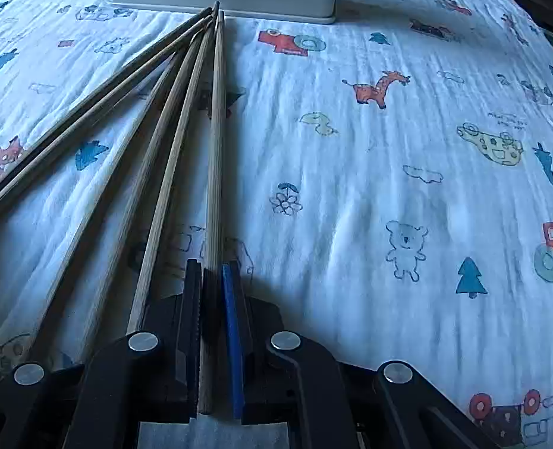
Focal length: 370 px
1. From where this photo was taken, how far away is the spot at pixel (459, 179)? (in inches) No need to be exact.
7
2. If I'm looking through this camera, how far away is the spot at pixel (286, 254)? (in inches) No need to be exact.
5
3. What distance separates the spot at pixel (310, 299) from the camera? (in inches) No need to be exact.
5
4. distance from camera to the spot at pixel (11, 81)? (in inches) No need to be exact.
7
